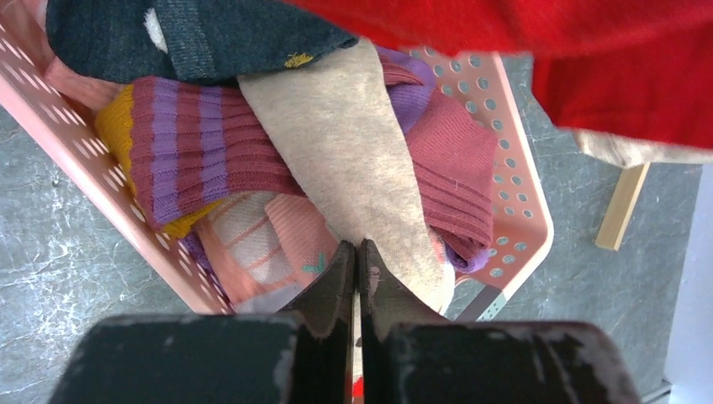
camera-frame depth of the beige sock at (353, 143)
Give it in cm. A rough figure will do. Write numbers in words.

seventeen centimetres

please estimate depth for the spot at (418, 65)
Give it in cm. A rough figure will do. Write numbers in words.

twenty-four centimetres

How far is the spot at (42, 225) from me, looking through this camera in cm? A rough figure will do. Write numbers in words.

eighteen centimetres

